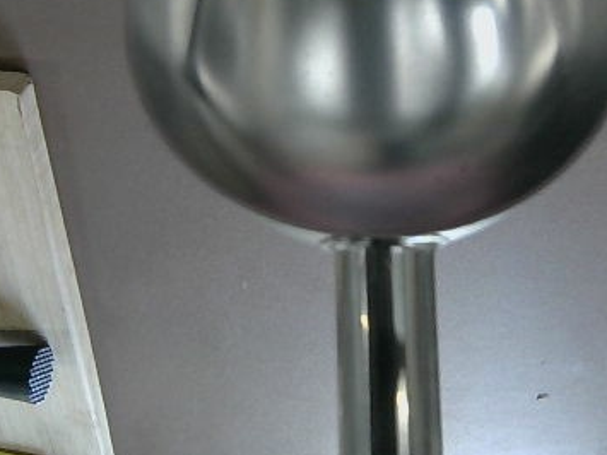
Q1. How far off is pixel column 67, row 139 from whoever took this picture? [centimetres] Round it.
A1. 37 centimeters.

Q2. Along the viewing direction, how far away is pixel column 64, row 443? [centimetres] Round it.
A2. 52 centimeters.

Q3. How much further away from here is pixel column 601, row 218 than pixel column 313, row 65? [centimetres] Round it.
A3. 26 centimeters.

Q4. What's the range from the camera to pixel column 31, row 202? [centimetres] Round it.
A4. 38 centimeters.

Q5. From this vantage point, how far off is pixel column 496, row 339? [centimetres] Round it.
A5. 45 centimeters.

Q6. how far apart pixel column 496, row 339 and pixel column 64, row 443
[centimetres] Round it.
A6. 28 centimeters.

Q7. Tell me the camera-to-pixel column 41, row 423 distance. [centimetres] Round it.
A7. 51 centimeters.

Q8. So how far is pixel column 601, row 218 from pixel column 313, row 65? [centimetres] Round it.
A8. 30 centimeters.

